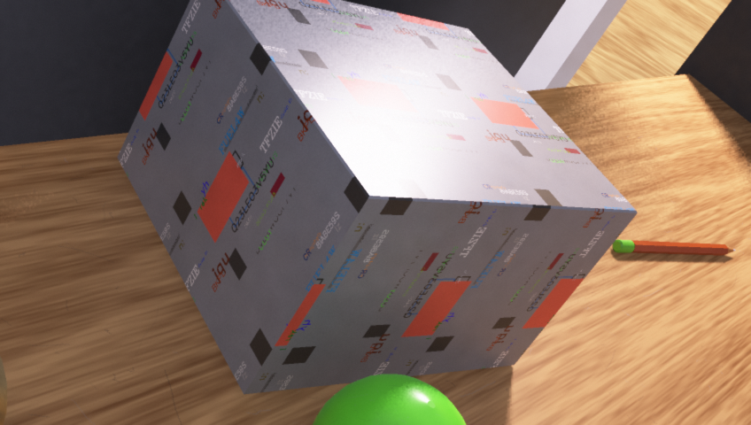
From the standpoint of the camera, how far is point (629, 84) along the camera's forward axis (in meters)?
0.93

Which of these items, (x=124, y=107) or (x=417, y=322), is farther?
(x=124, y=107)

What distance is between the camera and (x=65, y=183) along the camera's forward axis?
422 mm

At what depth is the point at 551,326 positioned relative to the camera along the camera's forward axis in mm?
529

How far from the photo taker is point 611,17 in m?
2.17

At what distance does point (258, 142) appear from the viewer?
1.234ft

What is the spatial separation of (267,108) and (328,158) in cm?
3.9

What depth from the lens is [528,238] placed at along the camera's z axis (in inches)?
15.87

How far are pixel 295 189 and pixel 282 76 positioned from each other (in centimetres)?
4.2

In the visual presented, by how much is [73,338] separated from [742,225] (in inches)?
22.93

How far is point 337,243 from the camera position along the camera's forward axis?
1.120ft

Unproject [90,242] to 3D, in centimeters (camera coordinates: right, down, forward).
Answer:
(-11.1, 1.2, 40.2)

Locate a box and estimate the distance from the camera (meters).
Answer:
(360, 193), 0.334 meters

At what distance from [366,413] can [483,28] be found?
0.79 metres

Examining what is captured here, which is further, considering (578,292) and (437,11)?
(437,11)

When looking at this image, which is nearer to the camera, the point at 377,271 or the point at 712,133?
the point at 377,271

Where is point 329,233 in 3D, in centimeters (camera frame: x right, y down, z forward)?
(-1.5, 0.7, 34.5)

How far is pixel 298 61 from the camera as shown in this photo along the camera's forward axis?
0.38 m
